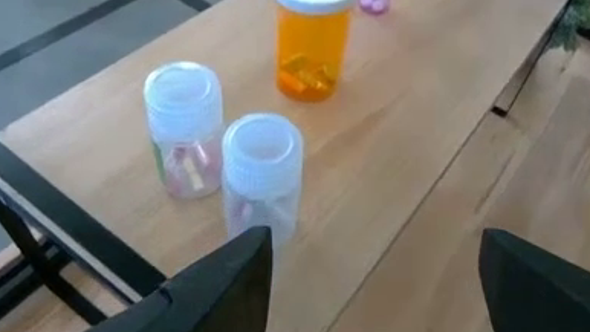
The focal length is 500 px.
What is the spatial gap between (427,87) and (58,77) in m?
1.722

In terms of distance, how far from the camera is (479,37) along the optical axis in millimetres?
359

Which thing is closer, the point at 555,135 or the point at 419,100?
the point at 419,100

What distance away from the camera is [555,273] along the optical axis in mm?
78

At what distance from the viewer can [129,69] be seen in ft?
1.007

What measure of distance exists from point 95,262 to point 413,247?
0.281 m

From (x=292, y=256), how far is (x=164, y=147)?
3.07 inches

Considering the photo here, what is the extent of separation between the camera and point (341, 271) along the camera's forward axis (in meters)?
0.234

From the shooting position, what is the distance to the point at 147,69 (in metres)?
0.308

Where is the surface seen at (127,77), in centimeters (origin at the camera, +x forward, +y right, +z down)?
(30.2, -9.8, -5.2)

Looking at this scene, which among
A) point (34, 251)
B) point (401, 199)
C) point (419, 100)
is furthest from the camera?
point (34, 251)

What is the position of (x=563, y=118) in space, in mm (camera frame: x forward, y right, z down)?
(524, 299, -53)

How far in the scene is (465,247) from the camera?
0.416 metres

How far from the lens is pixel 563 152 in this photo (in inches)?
19.37

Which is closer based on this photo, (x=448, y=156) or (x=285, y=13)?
(x=285, y=13)

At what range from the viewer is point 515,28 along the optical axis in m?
0.369

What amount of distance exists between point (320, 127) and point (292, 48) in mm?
48

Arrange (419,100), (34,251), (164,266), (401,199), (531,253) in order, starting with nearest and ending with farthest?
(531,253), (164,266), (401,199), (419,100), (34,251)

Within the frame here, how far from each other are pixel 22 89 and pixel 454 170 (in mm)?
1666

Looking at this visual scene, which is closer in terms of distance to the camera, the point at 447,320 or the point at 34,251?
the point at 34,251

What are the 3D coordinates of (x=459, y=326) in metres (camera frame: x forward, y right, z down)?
(0.373, 0.128, 0.125)

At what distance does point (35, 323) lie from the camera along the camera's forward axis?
0.362 metres

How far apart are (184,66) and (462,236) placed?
29.7 centimetres
